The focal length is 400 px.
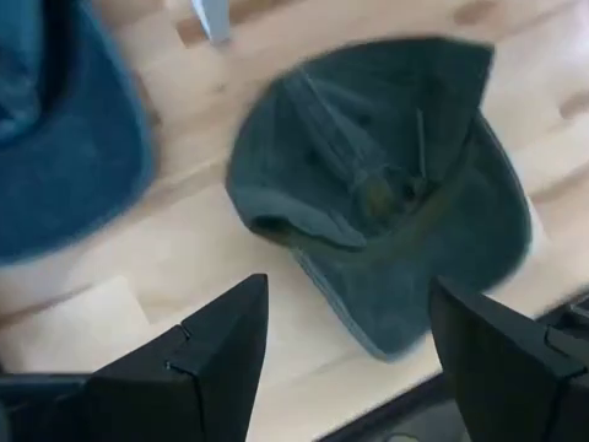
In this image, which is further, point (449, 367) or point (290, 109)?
point (290, 109)

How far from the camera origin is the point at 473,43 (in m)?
0.261

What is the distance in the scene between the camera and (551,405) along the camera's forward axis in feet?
0.181

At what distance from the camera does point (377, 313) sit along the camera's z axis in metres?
0.281

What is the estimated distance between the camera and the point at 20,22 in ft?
0.871

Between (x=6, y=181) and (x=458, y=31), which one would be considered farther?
(x=458, y=31)

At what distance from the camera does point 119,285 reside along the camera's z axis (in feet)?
0.977

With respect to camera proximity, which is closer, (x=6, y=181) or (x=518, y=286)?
(x=6, y=181)

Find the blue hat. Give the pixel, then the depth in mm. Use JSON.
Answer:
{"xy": [21, 129], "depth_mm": 274}

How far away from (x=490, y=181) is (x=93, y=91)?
287mm

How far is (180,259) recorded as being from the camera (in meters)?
0.301

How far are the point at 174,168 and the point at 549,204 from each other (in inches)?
12.08

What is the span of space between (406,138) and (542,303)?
18.7 cm

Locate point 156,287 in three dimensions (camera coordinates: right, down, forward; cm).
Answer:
(-10.3, 5.0, 30.0)

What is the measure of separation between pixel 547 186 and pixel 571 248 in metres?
0.058

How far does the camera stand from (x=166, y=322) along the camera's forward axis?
0.989 ft

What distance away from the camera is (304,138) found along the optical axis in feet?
0.944

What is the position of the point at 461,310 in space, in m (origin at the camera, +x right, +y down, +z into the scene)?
(0.034, 0.018, 0.080)
